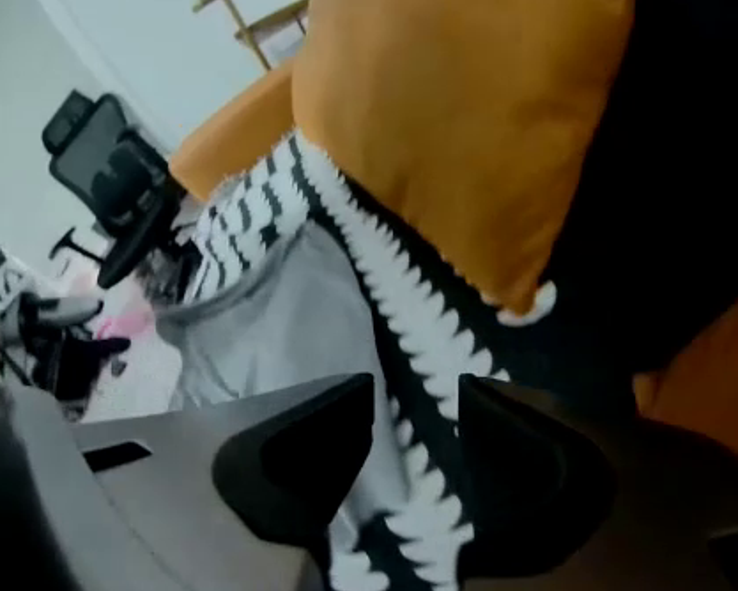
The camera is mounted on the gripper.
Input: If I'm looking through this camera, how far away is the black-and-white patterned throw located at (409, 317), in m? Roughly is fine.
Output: The distance between the lens and the black-and-white patterned throw located at (409, 317) is 0.19 metres.
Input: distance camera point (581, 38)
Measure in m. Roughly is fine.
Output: The depth of point (581, 38) is 0.06 metres.
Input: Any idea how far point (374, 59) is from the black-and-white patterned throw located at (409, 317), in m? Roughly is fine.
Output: Straight-line distance, point (374, 59) to the black-and-white patterned throw located at (409, 317): 0.20 metres.
